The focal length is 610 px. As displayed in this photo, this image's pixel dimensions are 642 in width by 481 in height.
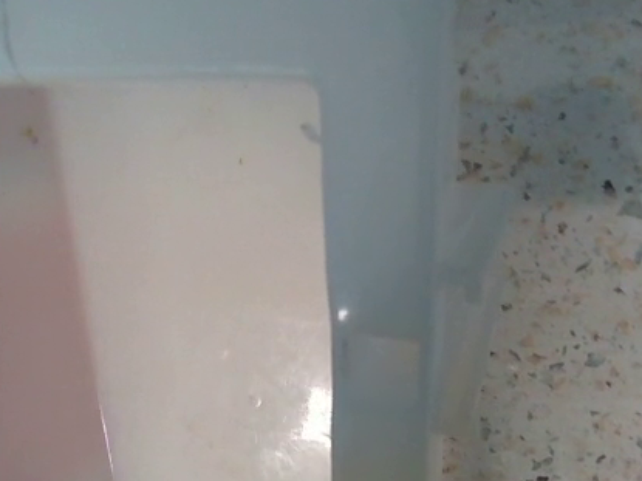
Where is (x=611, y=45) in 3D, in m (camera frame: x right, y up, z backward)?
(0.060, 0.040, -0.124)

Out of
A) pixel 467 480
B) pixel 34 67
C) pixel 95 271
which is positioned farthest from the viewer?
pixel 95 271

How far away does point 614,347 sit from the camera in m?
0.131

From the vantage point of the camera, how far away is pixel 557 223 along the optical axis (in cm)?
13.2

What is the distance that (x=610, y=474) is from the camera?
0.136 m

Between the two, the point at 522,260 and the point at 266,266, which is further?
the point at 266,266

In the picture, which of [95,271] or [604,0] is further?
[95,271]

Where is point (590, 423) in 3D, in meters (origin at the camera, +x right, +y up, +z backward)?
(0.064, -0.043, -0.136)

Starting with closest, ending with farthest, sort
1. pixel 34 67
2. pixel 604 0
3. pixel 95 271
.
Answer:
1. pixel 34 67
2. pixel 604 0
3. pixel 95 271

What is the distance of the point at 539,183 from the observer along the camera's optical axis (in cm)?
13.3

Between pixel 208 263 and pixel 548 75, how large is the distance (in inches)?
3.72

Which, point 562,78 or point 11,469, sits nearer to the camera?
point 562,78

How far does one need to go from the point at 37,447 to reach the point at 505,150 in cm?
14.0

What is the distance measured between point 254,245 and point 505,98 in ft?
0.230

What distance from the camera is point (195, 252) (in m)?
0.162

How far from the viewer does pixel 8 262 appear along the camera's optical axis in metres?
0.152

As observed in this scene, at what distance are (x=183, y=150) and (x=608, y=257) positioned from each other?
10.5cm

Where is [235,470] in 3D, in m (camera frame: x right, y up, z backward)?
(-0.024, -0.066, -0.171)

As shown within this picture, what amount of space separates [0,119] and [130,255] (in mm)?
44

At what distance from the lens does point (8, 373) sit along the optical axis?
0.499ft

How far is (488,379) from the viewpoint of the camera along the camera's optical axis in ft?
0.469

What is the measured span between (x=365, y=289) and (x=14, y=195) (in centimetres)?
12.4

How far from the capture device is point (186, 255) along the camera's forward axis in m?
0.163
